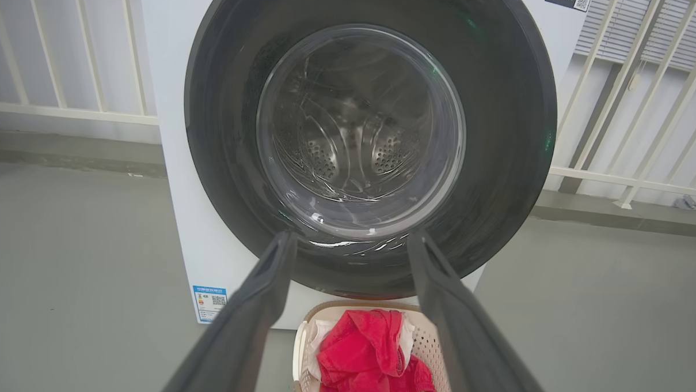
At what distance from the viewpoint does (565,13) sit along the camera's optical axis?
1.185 ft

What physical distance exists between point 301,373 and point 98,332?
0.502 meters

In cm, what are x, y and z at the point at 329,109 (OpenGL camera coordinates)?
(-2.9, 14.0, -45.3)

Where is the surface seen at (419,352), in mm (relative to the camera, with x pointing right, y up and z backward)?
(146, -315, -563)

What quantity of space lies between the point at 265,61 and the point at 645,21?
1.599 metres

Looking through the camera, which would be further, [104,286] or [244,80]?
[104,286]

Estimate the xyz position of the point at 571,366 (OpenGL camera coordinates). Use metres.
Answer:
(0.517, -0.393, -0.622)

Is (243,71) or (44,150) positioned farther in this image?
(44,150)

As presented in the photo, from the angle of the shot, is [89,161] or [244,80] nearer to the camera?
[244,80]

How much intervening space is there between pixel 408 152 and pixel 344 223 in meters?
0.165

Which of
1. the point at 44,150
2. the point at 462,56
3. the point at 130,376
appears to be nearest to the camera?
the point at 462,56

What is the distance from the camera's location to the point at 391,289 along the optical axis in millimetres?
460

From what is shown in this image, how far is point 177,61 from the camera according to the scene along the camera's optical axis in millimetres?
383

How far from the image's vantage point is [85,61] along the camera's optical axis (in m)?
1.092

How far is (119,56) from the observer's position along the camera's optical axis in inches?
43.02

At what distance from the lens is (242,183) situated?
17.40 inches

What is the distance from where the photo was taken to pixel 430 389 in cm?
51.1

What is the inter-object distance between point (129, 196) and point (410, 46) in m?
1.173

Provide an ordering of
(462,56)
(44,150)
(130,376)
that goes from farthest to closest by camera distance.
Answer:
(44,150) → (130,376) → (462,56)

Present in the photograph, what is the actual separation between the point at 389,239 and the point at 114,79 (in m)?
1.344

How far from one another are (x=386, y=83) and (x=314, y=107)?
0.120m

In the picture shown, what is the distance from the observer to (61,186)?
1.063m

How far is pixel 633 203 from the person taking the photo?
1.353 meters
